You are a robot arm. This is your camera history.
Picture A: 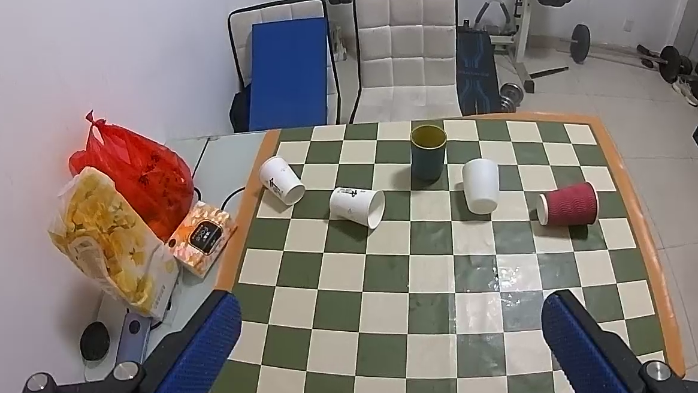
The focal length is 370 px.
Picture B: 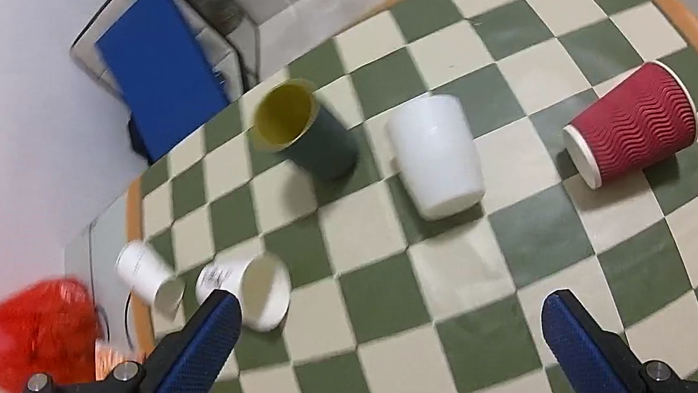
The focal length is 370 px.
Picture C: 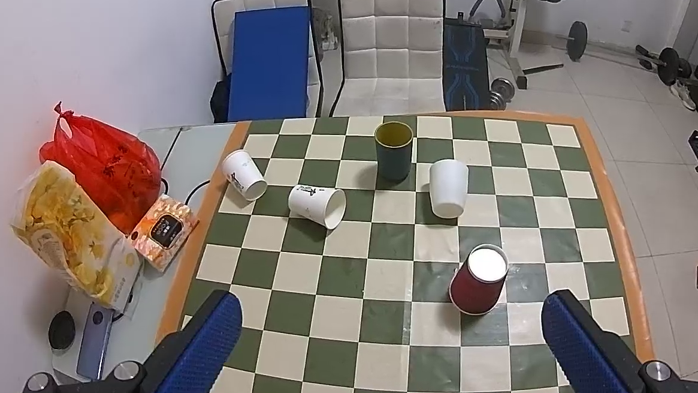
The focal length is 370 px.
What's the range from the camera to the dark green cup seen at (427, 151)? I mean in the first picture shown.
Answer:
Approximately 68.6 cm.
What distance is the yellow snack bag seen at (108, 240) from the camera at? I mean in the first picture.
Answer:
45.9 cm, roughly.
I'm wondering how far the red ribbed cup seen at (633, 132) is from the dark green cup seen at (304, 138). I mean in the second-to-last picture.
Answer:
About 27.0 cm, straight-line.
